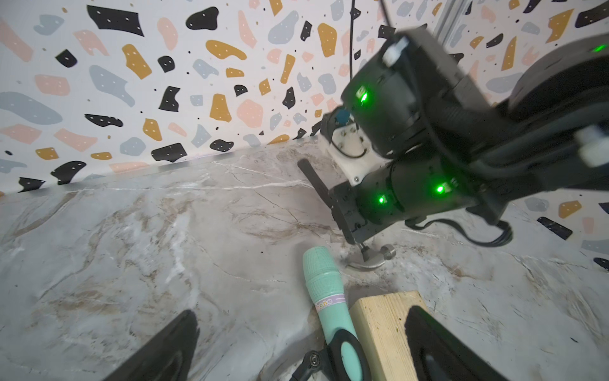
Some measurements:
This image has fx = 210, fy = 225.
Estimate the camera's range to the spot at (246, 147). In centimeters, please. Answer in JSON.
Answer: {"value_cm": 49.3}
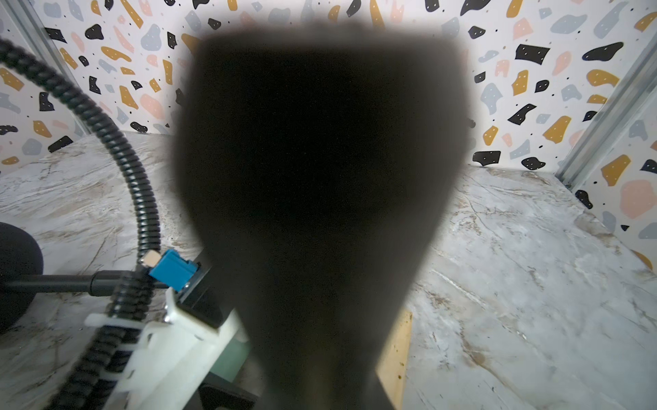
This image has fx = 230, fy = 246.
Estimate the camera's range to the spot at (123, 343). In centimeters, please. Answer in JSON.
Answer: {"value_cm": 10.2}
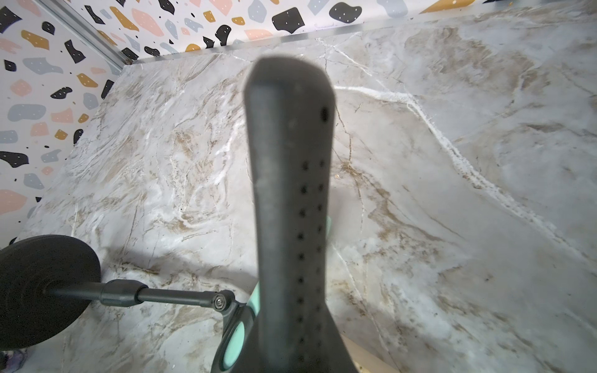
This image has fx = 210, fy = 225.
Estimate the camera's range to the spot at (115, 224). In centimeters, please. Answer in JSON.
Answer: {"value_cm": 33.8}
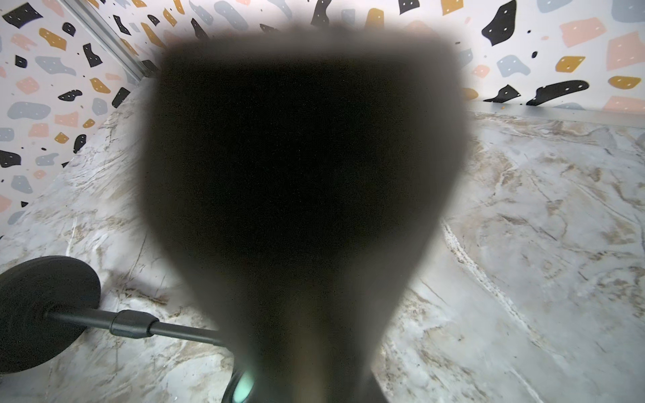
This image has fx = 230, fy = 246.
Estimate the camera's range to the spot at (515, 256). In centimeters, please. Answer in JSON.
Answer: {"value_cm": 22.9}
